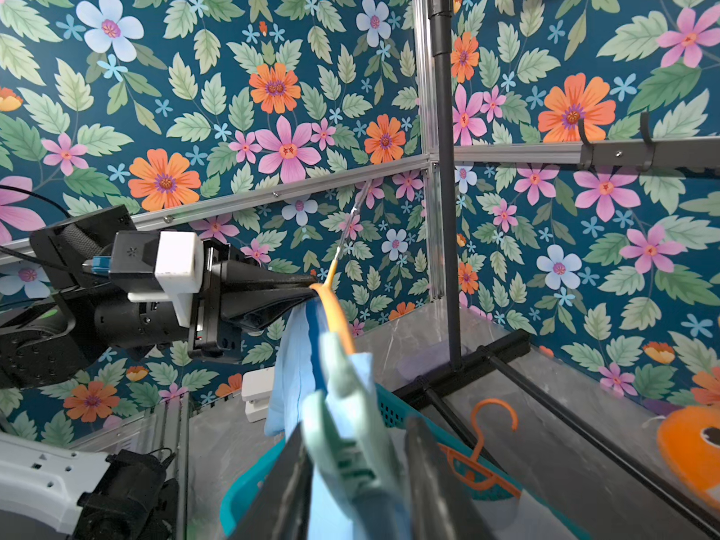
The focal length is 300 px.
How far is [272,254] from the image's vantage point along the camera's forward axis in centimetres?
71.0

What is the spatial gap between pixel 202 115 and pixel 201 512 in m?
0.642

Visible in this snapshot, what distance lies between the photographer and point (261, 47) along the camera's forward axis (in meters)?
0.582

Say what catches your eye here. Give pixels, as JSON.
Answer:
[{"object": "pale green clothespin", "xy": [357, 438]}]

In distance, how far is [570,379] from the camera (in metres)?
0.603

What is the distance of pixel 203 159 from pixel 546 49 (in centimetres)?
63.7

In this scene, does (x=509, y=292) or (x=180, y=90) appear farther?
(x=509, y=292)

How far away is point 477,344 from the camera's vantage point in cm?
72.7

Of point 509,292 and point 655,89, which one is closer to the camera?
point 655,89

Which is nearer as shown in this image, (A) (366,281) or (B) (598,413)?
(B) (598,413)

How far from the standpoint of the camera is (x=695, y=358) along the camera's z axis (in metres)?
0.455

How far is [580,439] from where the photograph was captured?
49.5 centimetres

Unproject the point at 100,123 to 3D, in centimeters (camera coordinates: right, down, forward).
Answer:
(-44.8, -23.6, 50.4)

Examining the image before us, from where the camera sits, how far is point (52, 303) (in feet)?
0.902

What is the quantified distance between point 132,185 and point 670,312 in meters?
0.912

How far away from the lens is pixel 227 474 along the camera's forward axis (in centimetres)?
52.9

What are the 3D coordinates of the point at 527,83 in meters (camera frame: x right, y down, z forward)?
(0.298, -0.312, 0.544)

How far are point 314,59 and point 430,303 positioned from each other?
65.6 centimetres
